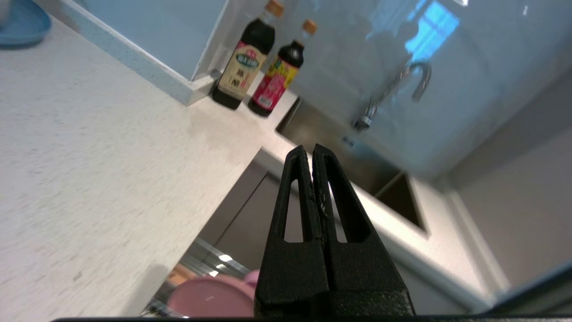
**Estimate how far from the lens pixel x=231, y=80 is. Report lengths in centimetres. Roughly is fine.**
Pixel x=231, y=80 sits about 62 cm away.

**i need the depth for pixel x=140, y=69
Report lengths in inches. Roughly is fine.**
Its depth is about 23 in.

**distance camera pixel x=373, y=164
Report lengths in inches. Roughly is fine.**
I'd estimate 43 in.

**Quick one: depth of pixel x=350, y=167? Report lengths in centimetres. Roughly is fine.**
Roughly 108 cm from the viewpoint.

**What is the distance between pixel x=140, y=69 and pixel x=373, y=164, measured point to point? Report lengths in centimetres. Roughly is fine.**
My estimate is 82 cm.

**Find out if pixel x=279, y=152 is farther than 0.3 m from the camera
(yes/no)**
Yes.

